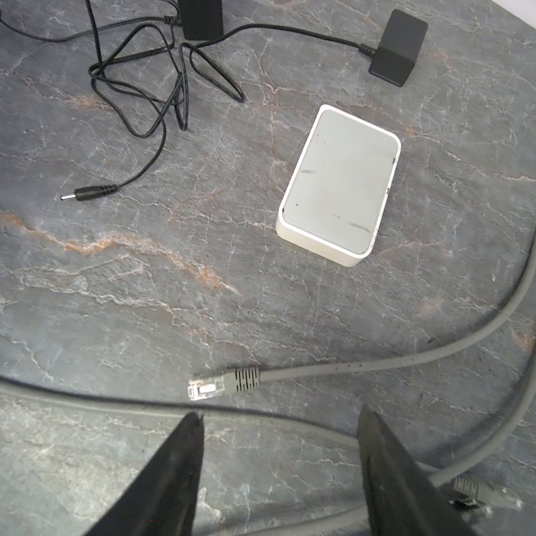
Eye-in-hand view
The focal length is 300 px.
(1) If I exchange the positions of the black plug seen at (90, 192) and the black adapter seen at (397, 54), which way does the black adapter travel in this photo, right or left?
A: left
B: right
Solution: A
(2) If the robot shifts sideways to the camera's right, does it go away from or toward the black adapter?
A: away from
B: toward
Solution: B
